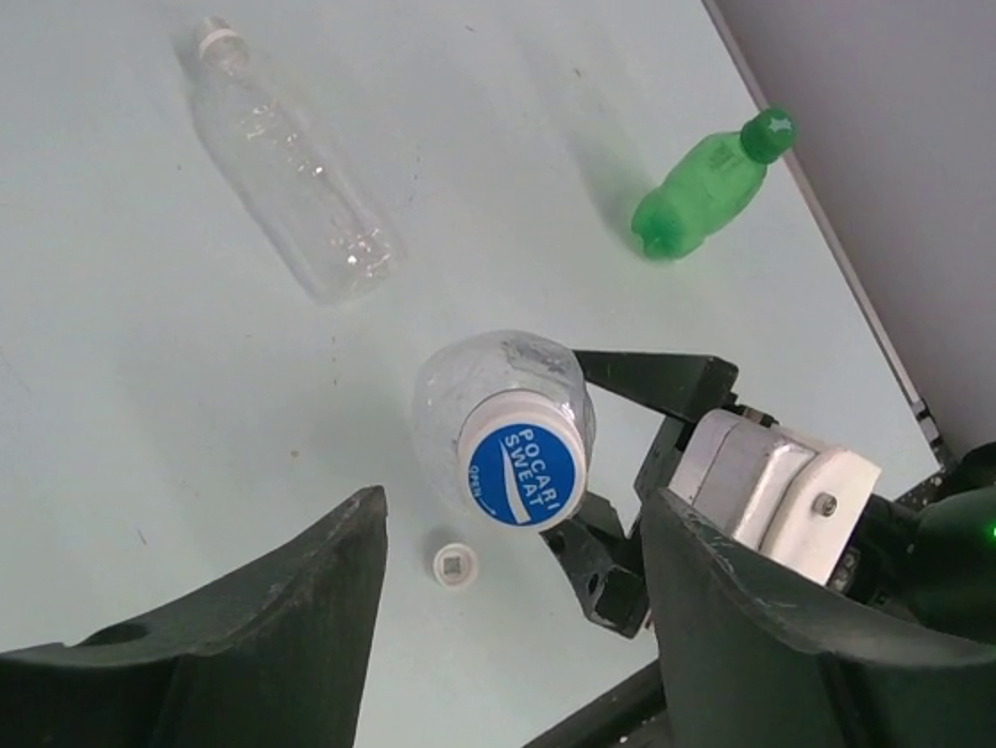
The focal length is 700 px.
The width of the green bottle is 6 centimetres.
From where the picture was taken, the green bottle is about 50 centimetres away.
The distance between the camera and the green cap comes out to 45 centimetres.
